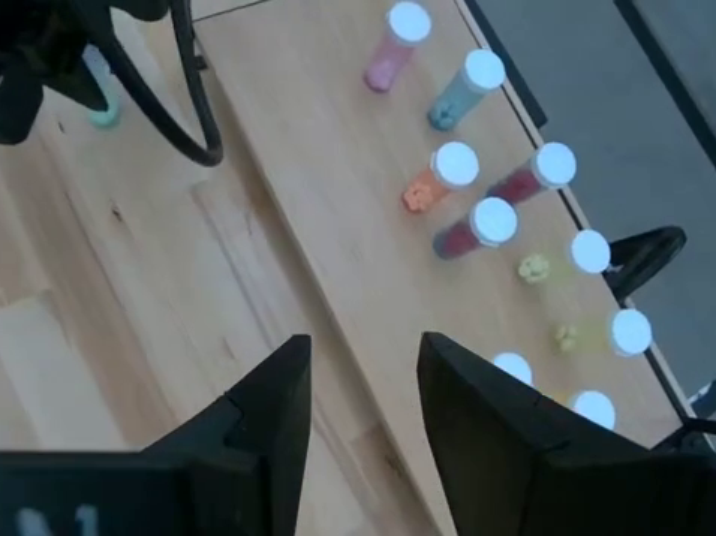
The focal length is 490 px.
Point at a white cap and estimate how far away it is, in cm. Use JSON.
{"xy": [551, 163], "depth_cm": 29.0}
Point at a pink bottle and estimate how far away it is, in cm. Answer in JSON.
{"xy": [396, 54], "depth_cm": 30.6}
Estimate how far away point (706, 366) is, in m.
1.419
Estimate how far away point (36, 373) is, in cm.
31.1
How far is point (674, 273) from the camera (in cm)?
145.7
